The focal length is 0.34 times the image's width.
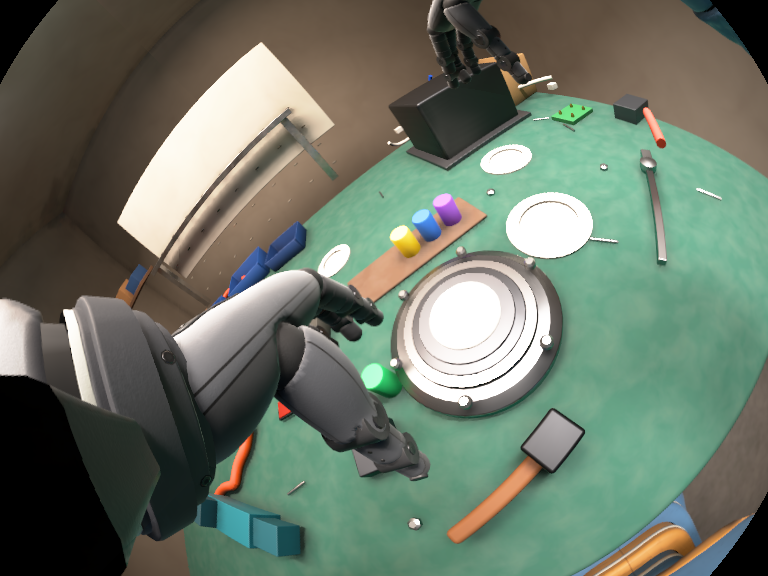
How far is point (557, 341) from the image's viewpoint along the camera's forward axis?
0.30 meters

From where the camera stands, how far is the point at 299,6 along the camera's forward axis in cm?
115.3

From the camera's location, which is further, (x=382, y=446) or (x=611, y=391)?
(x=611, y=391)

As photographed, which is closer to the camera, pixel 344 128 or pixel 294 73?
pixel 294 73

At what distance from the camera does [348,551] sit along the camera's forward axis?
27.5 centimetres

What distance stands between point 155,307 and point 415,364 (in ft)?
10.10

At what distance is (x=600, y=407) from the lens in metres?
0.23

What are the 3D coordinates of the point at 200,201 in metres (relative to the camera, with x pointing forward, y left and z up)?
(1.068, 0.945, 0.445)

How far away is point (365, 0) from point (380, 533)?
2.99m

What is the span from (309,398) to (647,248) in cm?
51.8

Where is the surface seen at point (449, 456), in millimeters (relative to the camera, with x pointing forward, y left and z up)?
(313, -93, -240)

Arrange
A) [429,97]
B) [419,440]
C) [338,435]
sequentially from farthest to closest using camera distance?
1. [429,97]
2. [419,440]
3. [338,435]

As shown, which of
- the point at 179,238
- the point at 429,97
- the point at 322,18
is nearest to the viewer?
the point at 429,97

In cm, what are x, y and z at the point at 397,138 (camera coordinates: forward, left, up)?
(218.9, -12.7, 140.6)

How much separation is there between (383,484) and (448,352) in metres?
0.24

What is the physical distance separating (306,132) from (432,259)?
1056 mm

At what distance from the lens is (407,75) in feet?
5.96

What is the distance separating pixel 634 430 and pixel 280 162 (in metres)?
1.55

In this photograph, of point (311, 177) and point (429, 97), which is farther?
point (311, 177)

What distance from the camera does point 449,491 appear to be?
0.28m

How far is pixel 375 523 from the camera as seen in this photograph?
0.29 meters

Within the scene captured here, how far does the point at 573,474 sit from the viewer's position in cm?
20.4

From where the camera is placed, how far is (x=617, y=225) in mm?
332
